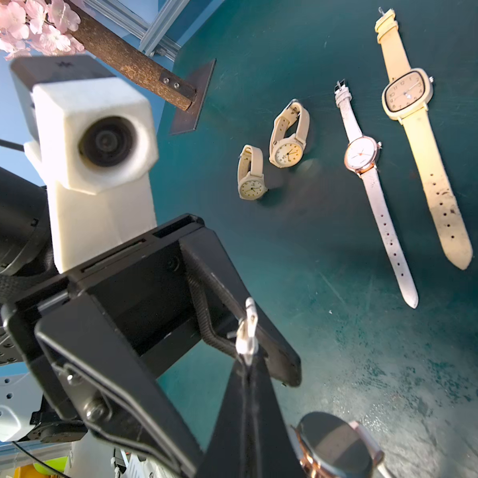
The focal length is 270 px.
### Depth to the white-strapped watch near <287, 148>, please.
~288mm.

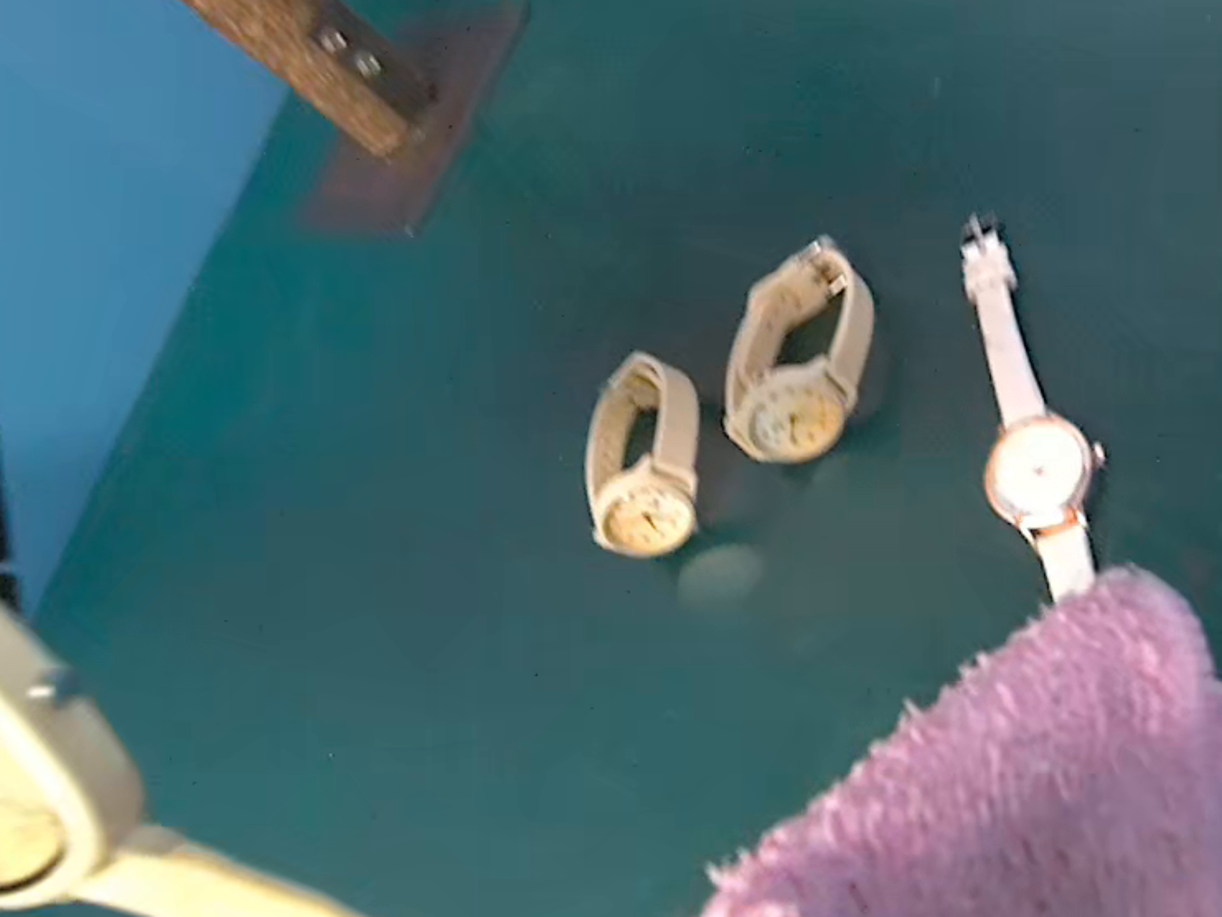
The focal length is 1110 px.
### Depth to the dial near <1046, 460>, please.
~302mm.

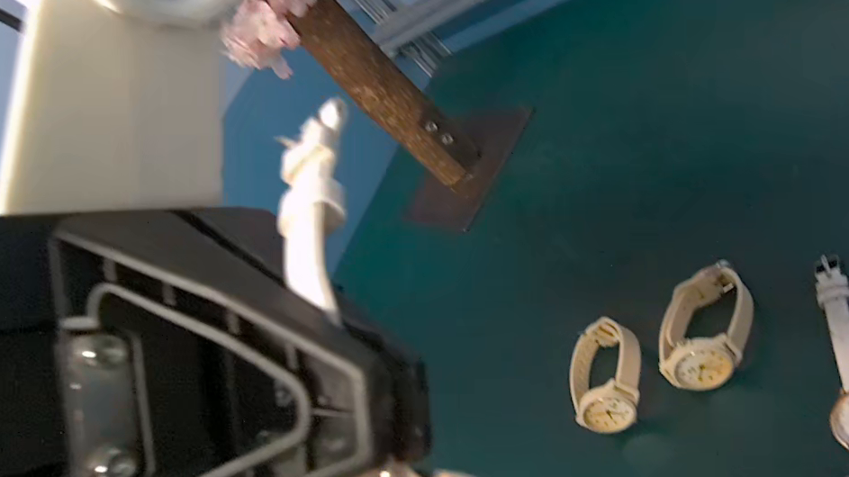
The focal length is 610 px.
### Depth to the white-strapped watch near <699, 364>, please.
~327mm.

